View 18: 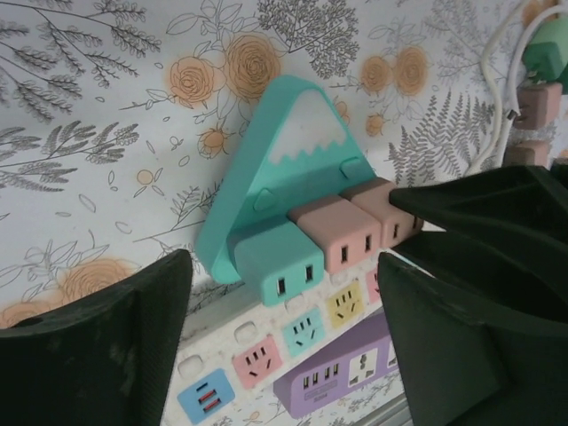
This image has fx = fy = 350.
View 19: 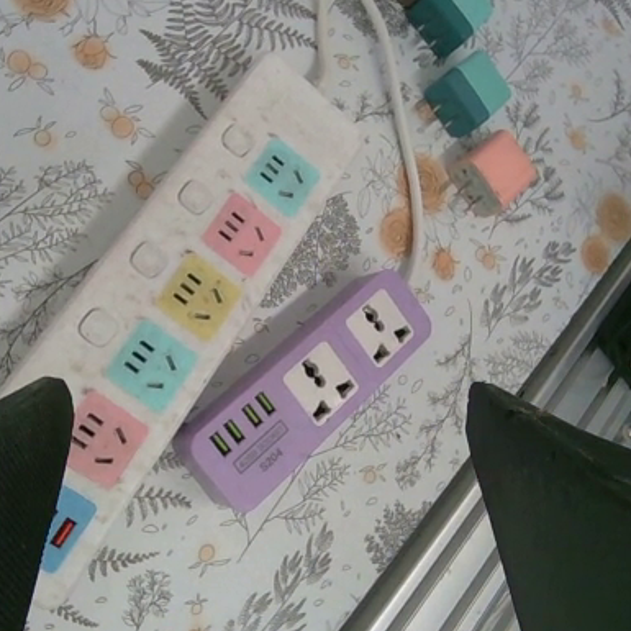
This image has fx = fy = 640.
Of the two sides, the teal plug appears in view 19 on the right.
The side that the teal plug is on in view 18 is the right.
